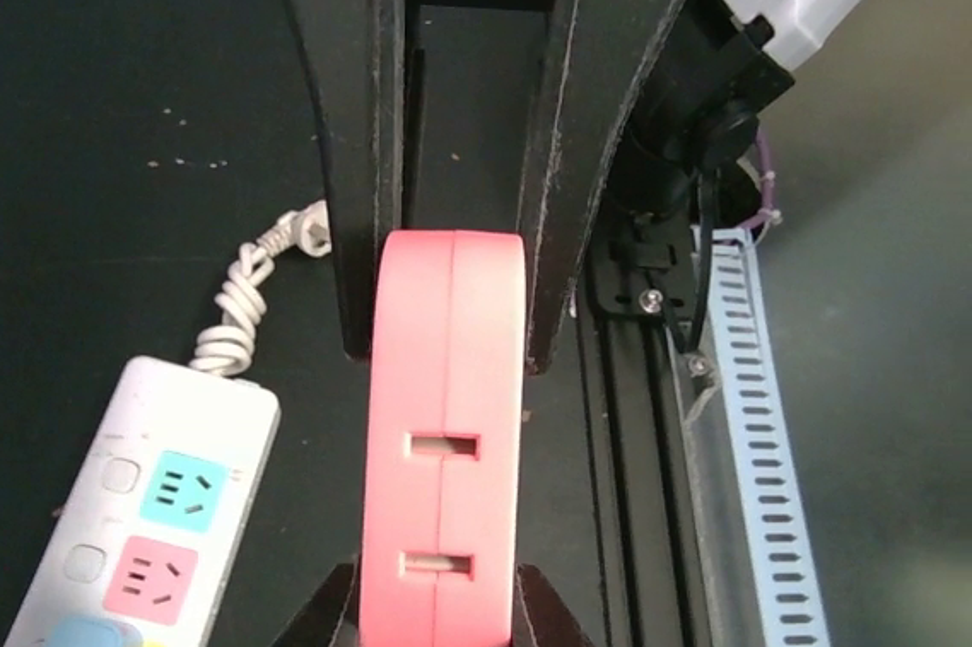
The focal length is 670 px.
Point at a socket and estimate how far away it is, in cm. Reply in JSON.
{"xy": [147, 588], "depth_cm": 30.2}
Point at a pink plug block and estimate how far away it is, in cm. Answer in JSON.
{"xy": [451, 287], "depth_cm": 8.2}
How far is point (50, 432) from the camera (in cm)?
34.9
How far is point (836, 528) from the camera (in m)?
0.399
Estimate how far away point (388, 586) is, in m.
0.081
